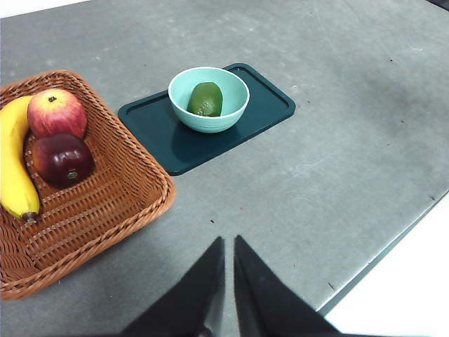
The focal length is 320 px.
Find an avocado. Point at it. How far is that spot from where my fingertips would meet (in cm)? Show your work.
Where the fingertips would meet: at (232, 245), depth: about 12.3 cm
Avocado: at (205, 98), depth: about 47.4 cm
Forward = object depth - fingertip depth = 47.4 - 12.3 = 35.1 cm
Right of the fingertips: about -3.8 cm
Down from the fingertips: about -13.4 cm
Distance = sqrt(forward^2 + right^2 + down^2) = sqrt(35.1^2 + (-3.8)^2 + (-13.4)^2) = 37.8 cm
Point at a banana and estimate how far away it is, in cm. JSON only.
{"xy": [12, 165], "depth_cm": 37.2}
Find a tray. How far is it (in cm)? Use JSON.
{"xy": [266, 105], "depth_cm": 54.5}
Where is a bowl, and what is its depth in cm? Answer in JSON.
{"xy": [235, 116], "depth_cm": 46.0}
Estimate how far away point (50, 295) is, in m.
0.330
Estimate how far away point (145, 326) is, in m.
0.069
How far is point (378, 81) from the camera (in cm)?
62.4
